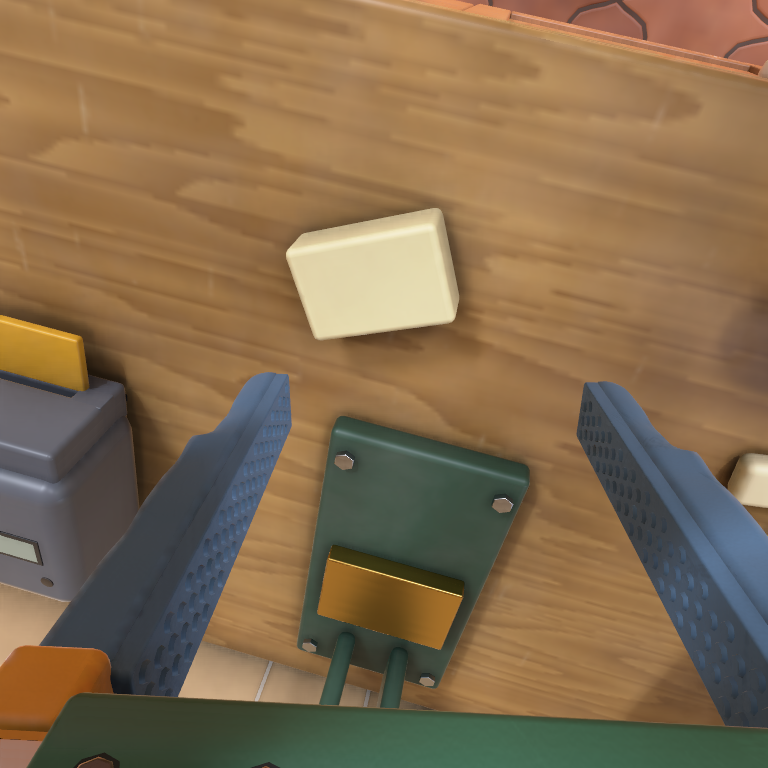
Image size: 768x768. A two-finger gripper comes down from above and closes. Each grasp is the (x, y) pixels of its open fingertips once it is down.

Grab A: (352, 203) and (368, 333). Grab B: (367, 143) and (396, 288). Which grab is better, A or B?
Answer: A

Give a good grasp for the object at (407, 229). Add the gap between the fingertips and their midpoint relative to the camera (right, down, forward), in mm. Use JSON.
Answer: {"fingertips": [[340, 197], [408, 334]], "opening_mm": 84, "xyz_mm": [-4, -62, 321]}

